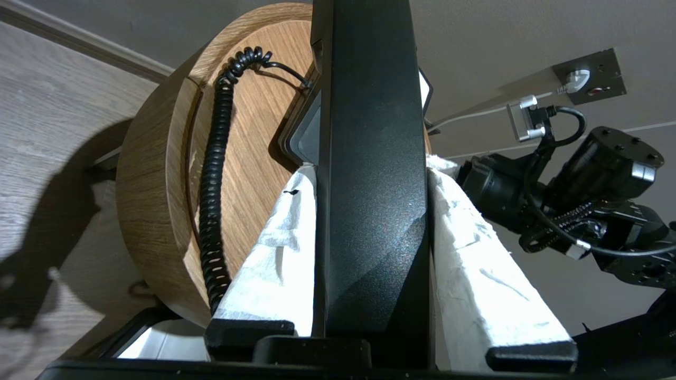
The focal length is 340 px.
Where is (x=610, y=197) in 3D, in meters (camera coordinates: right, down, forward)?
(0.242, 0.003, 0.305)

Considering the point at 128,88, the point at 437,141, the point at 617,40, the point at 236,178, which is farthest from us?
the point at 437,141

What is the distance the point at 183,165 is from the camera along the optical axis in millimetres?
280

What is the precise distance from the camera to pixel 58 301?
66.8 cm

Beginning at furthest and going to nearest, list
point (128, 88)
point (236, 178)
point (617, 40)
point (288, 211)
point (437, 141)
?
point (437, 141)
point (128, 88)
point (617, 40)
point (236, 178)
point (288, 211)

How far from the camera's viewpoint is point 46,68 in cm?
66.4

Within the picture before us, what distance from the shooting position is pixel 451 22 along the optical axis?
54.6cm

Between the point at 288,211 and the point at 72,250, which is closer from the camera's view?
the point at 288,211

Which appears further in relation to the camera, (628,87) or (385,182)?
(628,87)

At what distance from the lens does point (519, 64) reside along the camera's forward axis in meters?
0.657

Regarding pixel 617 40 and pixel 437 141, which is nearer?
pixel 617 40

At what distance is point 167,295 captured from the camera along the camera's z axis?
32.3cm

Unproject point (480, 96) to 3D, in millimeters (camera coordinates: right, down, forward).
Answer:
(321, -222, 784)

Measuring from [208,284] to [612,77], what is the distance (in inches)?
32.35

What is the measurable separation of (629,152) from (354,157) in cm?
30.7

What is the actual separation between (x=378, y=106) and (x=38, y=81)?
2.713 ft

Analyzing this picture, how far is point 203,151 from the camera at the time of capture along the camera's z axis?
0.963 feet

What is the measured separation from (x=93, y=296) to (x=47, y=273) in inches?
3.76

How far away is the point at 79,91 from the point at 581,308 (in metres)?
1.185

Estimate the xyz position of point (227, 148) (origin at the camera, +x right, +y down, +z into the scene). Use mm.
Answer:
(-102, -42, 314)

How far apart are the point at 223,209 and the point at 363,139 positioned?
0.236 meters

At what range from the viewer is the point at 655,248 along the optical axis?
1.012ft

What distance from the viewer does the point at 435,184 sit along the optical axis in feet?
0.324
